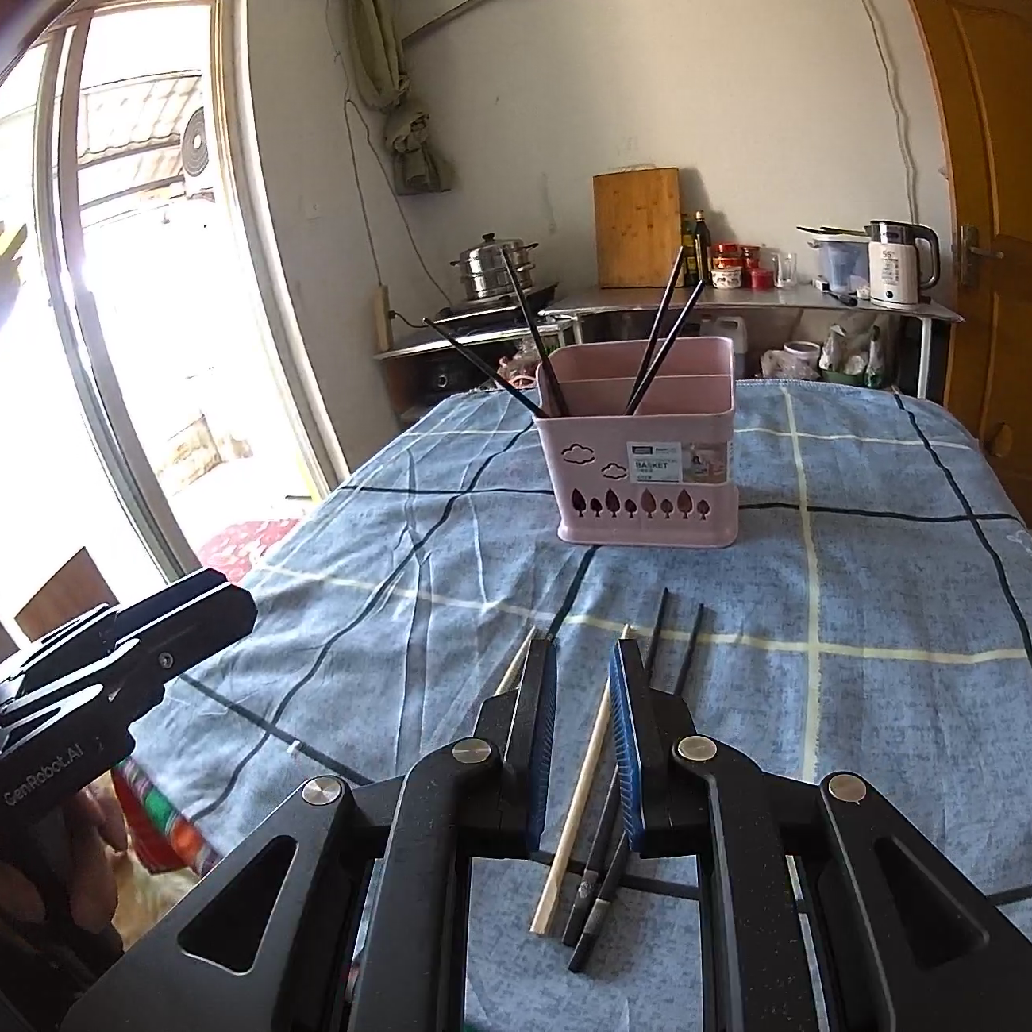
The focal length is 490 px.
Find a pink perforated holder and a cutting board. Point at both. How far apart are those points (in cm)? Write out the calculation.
Pink perforated holder: at (645, 478), depth ≈ 35.4 cm
Cutting board: at (637, 206), depth ≈ 138.6 cm
Gap in the image plane ≈ 108.3 cm
Depth gap = 138.6 - 35.4 = 103.2 cm
Distance = √(gap in the image plane² + depth gap²) = √(108.3² + 103.2²) = 149.6 cm
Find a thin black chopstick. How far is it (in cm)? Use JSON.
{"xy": [552, 385], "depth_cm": 37.4}
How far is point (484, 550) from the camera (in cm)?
40.6
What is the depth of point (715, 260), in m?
1.383
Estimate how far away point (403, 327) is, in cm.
162.3
